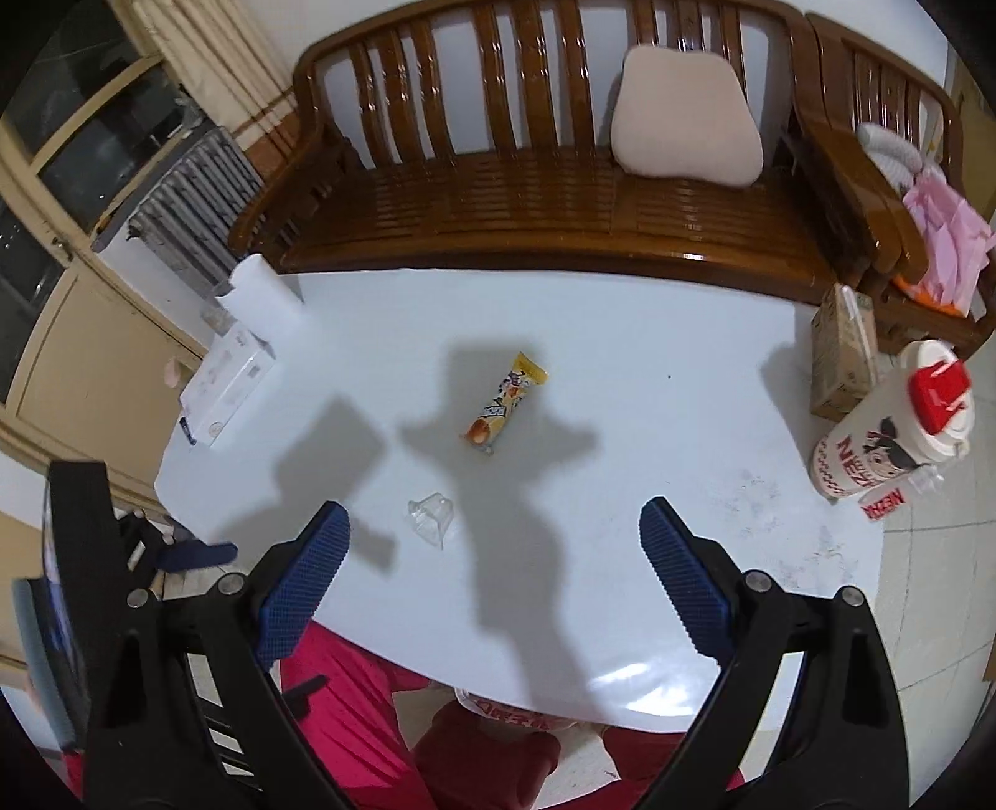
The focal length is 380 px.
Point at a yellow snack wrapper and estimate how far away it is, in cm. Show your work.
Location: (503, 404)
Edges: (478, 447), (534, 363)
Size in the image = √((534 − 478)² + (447 − 363)²) = 101 px
Real size ≈ 10.0 cm
Distance from the camera = focal length × real size ÷ size in the image = 380 × 10.0 ÷ 101 = 37.6 cm
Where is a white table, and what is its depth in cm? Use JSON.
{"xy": [623, 387], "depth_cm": 38.3}
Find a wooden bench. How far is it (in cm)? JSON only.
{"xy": [530, 206], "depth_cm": 88.7}
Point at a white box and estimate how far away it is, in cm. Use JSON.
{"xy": [228, 387], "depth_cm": 47.5}
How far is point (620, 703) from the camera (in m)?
0.253
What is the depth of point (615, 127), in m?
0.768
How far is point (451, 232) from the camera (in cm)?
91.0
